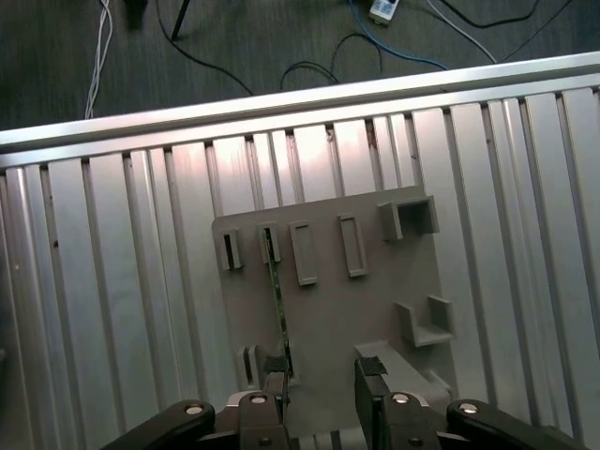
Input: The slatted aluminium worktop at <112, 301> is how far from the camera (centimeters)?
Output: Maybe 35.2 centimeters.
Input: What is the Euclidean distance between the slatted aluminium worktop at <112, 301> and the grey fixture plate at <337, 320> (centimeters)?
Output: Around 21.4 centimeters, point to point.
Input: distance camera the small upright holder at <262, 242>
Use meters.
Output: 0.335 meters, roughly.
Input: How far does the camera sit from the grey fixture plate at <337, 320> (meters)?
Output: Roughly 0.351 meters from the viewpoint.
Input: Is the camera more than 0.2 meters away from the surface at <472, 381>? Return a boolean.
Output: true
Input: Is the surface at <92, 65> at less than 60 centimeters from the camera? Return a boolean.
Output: false
